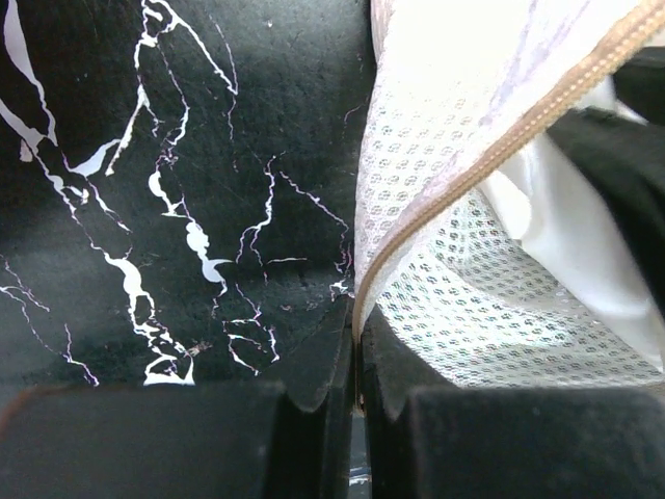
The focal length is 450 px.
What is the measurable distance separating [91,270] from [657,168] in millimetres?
198

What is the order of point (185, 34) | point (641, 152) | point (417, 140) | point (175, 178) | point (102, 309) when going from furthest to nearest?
point (102, 309), point (175, 178), point (185, 34), point (417, 140), point (641, 152)

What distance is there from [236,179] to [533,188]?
0.358 feet

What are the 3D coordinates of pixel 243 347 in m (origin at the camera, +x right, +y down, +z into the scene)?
(-0.041, 0.046, 0.214)

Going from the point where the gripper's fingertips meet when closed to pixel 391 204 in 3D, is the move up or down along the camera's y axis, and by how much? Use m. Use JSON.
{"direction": "up", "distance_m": 0.031}

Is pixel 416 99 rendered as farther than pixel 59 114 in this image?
No

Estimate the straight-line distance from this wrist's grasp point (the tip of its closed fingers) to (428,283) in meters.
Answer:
0.030

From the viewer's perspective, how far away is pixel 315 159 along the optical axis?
0.178 meters

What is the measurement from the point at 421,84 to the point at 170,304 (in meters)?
0.143

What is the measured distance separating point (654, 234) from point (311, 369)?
81 millimetres

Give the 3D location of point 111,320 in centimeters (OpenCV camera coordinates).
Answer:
(-9.6, 3.1, 20.3)

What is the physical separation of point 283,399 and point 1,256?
19.5 cm

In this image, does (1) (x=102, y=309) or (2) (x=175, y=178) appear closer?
(2) (x=175, y=178)

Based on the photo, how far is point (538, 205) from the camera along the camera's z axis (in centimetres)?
13.4

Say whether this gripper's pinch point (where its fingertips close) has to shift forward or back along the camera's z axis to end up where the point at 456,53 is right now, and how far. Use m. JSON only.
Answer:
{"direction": "back", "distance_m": 0.031}

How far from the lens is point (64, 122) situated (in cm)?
16.6

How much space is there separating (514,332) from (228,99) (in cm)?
13.4

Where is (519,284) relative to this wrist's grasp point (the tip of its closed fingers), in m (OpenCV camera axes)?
(0.060, -0.007, 0.010)

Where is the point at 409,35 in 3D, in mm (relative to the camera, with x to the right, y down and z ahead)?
(22, -60, 125)

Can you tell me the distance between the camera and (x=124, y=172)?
17.5 cm

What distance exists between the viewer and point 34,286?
0.633 ft

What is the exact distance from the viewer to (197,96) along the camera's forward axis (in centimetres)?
16.5

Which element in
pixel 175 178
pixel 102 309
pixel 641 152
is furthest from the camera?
pixel 102 309

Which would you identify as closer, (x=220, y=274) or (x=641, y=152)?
(x=641, y=152)

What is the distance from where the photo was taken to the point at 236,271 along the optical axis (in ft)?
0.646

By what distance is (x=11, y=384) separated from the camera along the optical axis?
8.41 inches

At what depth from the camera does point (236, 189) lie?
181 millimetres
